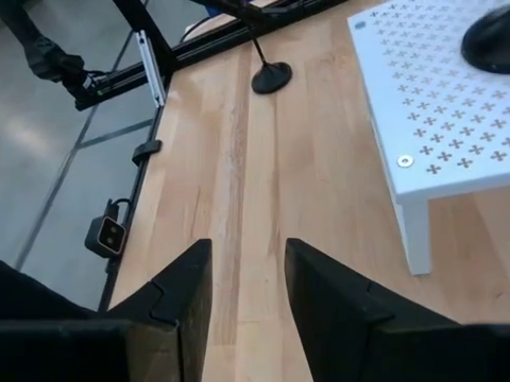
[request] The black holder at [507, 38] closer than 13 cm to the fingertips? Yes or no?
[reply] No
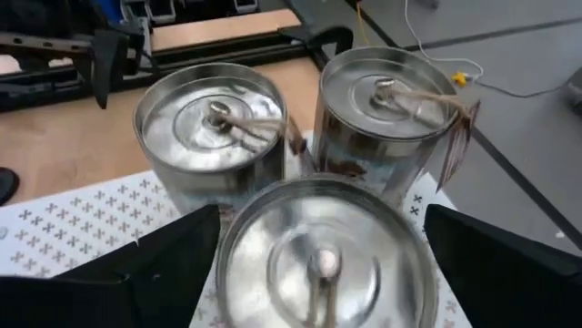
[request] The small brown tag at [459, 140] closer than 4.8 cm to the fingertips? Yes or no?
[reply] No
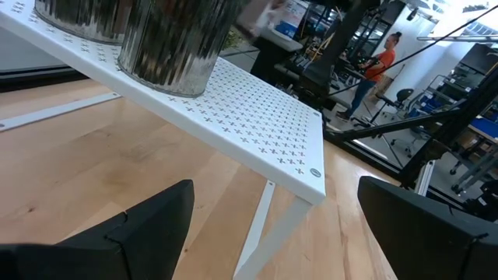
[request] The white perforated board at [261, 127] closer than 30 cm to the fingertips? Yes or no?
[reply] Yes
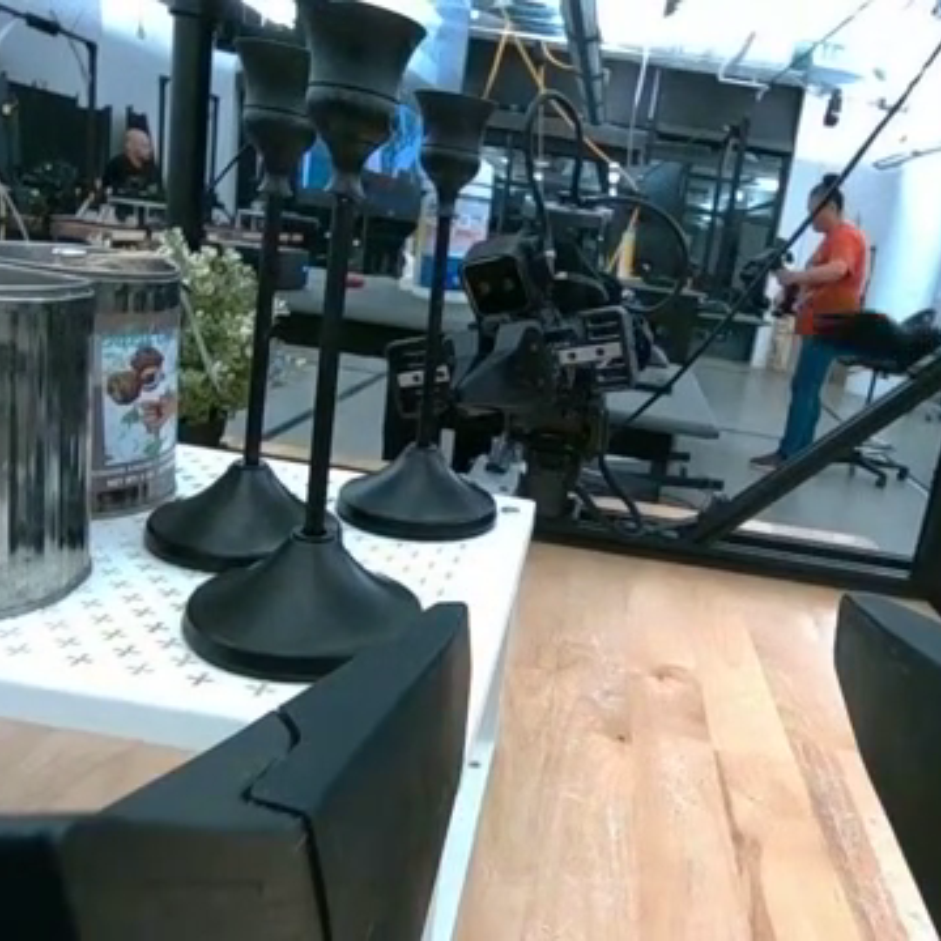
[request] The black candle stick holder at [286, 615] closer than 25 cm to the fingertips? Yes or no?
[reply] Yes
